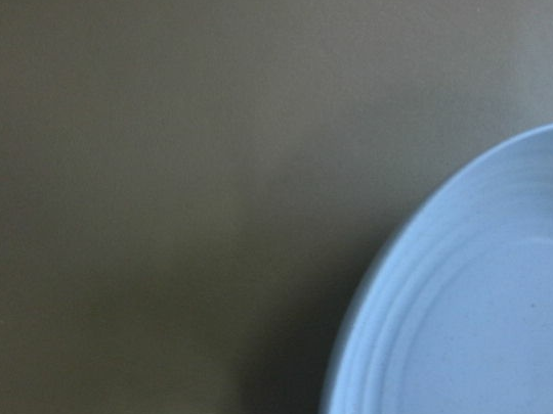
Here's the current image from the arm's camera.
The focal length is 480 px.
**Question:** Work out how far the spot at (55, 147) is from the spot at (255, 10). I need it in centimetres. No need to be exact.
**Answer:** ~10 cm

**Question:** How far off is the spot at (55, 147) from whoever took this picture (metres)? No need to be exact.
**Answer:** 0.17 m from the camera.

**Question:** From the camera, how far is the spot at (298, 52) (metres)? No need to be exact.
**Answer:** 0.20 m, roughly.

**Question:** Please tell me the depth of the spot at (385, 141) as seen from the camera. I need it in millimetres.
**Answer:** About 208 mm from the camera.

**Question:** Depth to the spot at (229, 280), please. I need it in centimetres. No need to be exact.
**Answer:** The depth is 18 cm.

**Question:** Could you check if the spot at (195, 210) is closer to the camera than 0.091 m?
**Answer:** No

